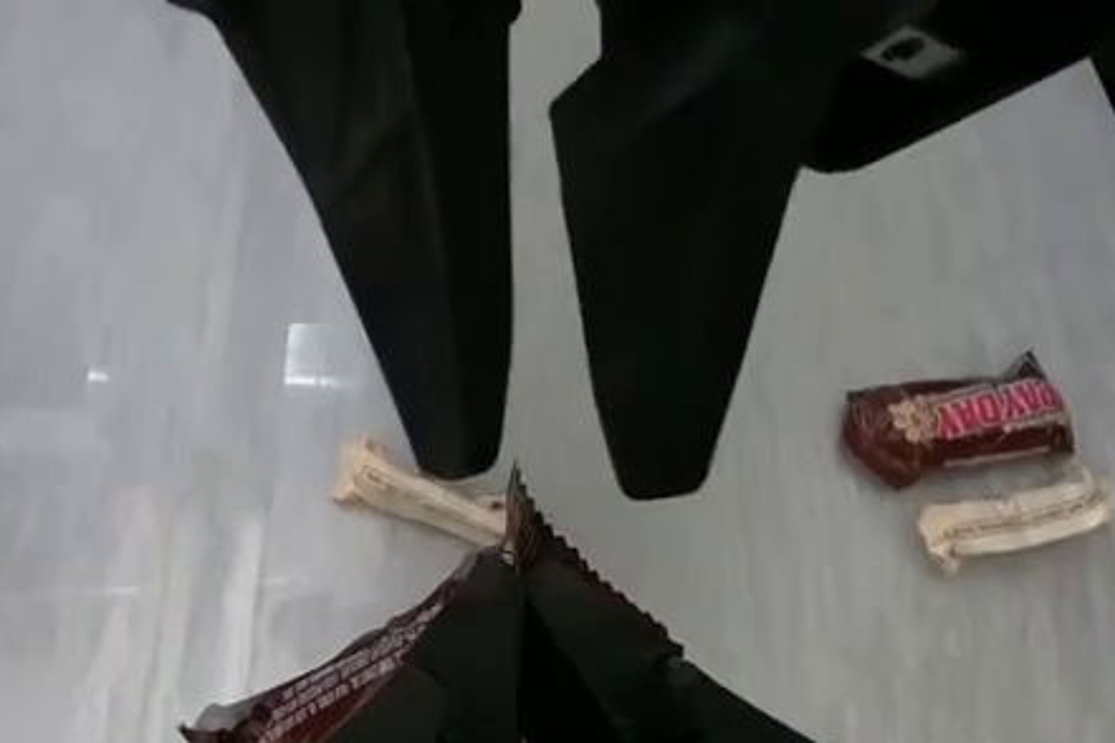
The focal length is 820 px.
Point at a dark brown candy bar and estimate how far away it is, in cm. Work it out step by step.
Location: (926, 425)
Opposite edges: (846, 446), (1061, 399)
Size in the image = sqrt((1061 - 846)^2 + (446 - 399)^2) = 220 px
True size: about 8.2 cm
Distance = focal length * true size / size in the image = 820 * 8.2 / 220 = 30.6 cm
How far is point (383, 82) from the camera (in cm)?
8.0
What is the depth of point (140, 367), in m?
0.31
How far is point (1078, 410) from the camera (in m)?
0.32
